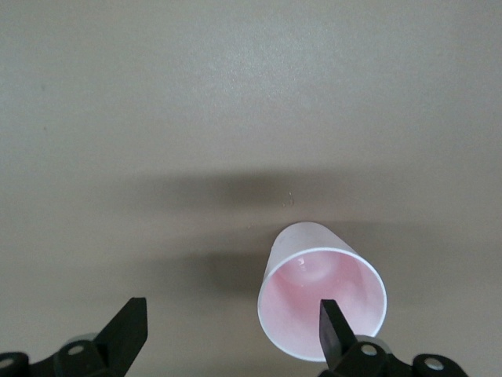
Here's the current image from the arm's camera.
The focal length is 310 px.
How far across, left or right, is the pink cup from the jaws?
a. 6.0 cm to the right
b. 6.0 cm to the left
a
Report the distance the pink cup lies ahead of the fingertips along the gripper's heading.
a. 9.0 cm
b. 3.5 cm
c. 5.6 cm
d. 14.5 cm
a
